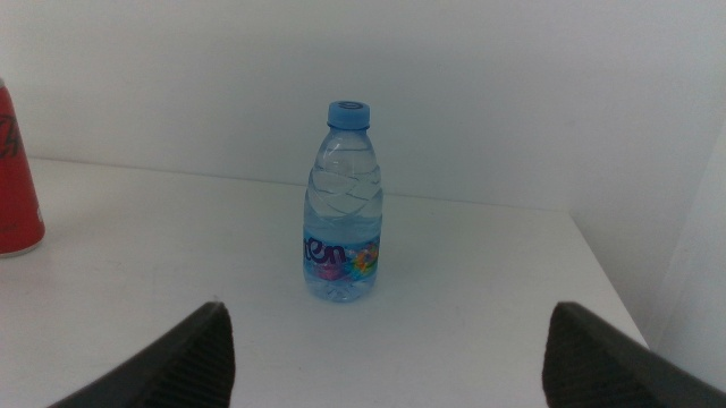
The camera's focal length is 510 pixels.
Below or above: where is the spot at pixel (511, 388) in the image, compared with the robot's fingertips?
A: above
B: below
B
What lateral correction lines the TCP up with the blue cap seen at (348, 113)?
Left by 0.7 in
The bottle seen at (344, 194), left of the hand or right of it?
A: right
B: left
B
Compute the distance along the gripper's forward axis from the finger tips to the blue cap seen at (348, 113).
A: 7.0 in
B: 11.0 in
B
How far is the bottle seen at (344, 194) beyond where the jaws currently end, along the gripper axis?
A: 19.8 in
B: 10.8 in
B
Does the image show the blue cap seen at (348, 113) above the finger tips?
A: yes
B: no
A
